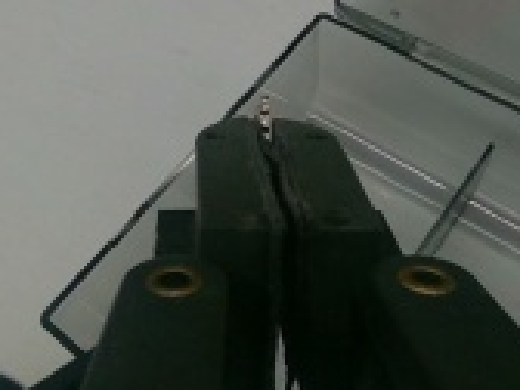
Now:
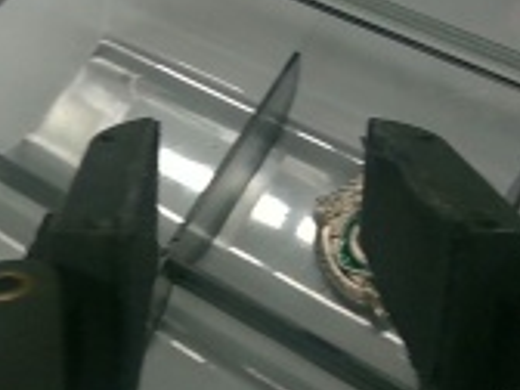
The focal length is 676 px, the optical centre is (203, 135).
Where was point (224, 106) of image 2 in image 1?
[423, 183]
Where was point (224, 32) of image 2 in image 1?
[415, 116]
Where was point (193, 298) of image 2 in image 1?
hidden
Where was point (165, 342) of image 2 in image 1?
hidden
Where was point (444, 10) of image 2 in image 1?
out of view
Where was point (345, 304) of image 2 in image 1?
out of view
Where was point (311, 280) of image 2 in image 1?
hidden
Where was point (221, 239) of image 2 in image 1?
hidden
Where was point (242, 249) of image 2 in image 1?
hidden
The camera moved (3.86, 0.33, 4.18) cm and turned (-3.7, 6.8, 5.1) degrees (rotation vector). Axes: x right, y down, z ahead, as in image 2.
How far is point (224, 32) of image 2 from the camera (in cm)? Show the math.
Match in image 1: (415, 116)
Lens distortion: small
Corrected for the turn = (415, 116) rotated by (3.7, -6.8, -5.1) degrees = (326, 59)
Disparity in x = 326 − 224 = 102 px
Pixels from centre = 326 − 203 = 123 px
Depth = (focal length × move right − pixels from centre × move ahead) / disparity = (676 × 3.86 − 123 × 4.18) / 102 = (2609.36 − 514.14) / 102 = 2095.22 / 102 = 20.5 cm
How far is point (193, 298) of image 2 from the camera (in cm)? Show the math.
Match in image 1: hidden, so can't triangulate
Depth by eye ≈ 16.2 cm
